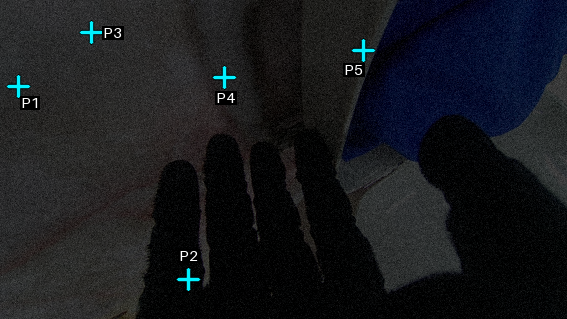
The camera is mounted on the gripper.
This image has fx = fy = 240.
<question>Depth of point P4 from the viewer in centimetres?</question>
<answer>12.6 centimetres</answer>
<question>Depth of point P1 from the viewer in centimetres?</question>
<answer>8.8 centimetres</answer>
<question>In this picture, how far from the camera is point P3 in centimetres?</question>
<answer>8.9 centimetres</answer>
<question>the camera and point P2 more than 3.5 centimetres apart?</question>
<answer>yes</answer>
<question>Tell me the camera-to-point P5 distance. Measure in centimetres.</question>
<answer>8.1 centimetres</answer>
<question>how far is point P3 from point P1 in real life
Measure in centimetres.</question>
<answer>3.4 centimetres</answer>
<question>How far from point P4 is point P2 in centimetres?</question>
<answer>9.4 centimetres</answer>
